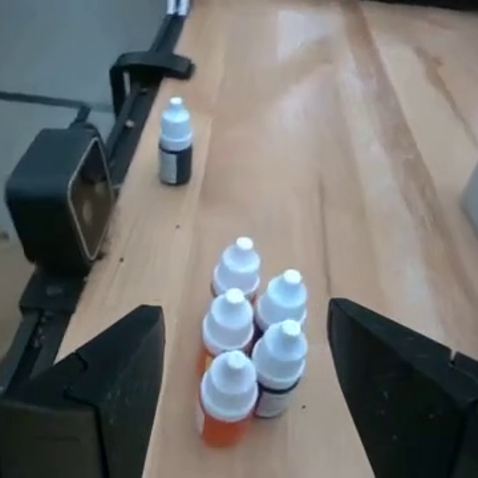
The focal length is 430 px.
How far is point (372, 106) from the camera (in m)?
0.323
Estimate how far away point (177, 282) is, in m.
0.199
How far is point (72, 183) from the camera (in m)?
0.166
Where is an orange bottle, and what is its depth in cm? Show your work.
Location: (229, 383)
Edges: (199, 395), (256, 402)
Size in the image = sqrt((256 - 199)^2 + (402 - 395)^2) = 57 px
True size: about 1.8 cm
Depth = focal length * true size / size in the image = 430 * 1.8 / 57 = 13.6 cm
